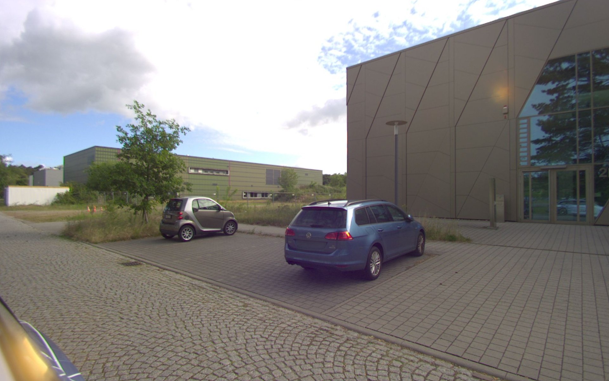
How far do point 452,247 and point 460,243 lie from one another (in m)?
1.00

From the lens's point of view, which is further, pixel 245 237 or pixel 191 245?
pixel 245 237

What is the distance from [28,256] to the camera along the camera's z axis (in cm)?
841

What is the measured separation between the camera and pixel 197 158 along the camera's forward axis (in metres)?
72.1

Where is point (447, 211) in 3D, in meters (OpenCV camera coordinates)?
(7.79, 1.13, 17.42)

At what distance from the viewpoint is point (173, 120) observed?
13816 millimetres

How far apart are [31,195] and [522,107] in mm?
50905

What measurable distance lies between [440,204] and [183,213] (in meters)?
13.5

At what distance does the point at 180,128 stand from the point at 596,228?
57.1 feet

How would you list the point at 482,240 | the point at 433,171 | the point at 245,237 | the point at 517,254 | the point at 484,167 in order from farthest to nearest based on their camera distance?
the point at 433,171 > the point at 484,167 > the point at 245,237 > the point at 482,240 > the point at 517,254

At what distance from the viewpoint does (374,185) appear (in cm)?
2031

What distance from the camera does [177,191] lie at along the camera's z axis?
15035mm

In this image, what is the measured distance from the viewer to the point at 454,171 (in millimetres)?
17217

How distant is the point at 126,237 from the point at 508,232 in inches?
563

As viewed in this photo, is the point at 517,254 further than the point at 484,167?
No

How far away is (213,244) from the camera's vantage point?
34.5 ft

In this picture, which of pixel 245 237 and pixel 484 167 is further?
pixel 484 167

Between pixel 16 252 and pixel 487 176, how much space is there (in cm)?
1906

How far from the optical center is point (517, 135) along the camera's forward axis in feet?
50.7

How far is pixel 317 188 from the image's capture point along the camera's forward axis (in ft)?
261

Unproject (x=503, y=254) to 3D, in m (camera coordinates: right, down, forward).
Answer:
(4.95, 1.55, 7.98)

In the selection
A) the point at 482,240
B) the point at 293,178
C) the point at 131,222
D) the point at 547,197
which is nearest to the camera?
the point at 482,240

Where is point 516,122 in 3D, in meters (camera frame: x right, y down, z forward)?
(10.23, -3.17, 15.44)
